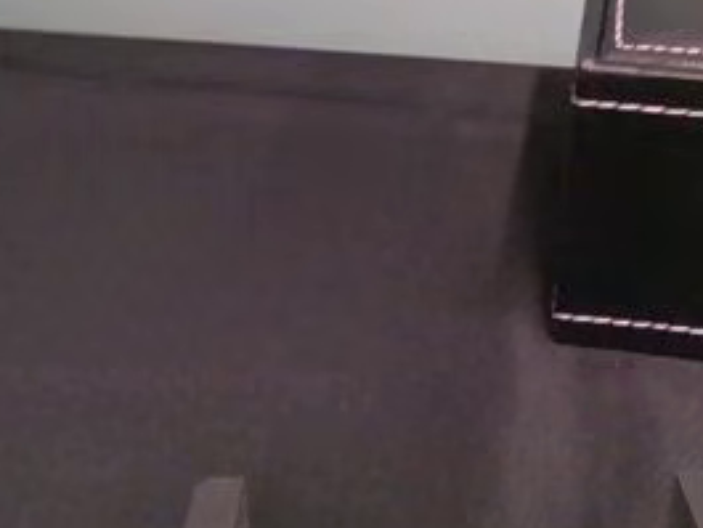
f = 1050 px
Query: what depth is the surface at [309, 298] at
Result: 32.6 cm
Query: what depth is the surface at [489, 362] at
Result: 30.3 cm
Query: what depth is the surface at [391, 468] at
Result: 27.8 cm
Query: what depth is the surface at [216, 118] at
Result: 39.9 cm
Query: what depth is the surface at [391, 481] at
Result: 27.6 cm
